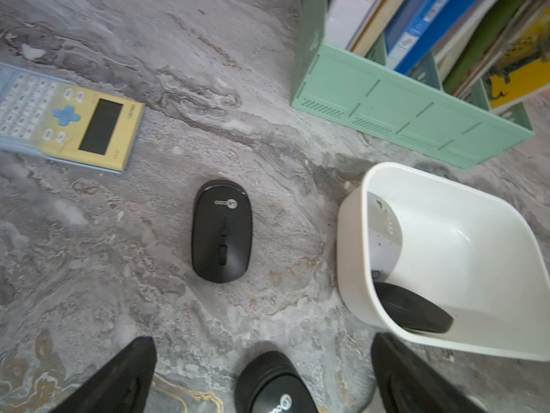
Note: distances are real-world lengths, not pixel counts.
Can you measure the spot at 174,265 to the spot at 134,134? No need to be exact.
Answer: 13 cm
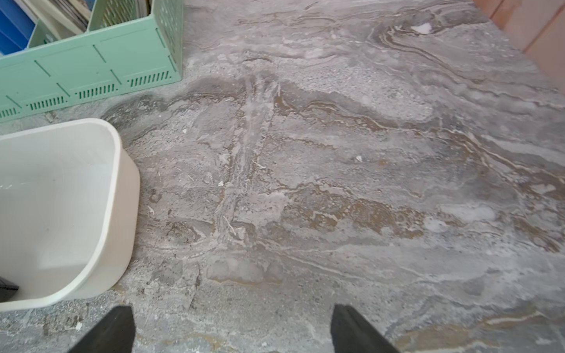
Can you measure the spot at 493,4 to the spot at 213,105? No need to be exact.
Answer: 41 cm
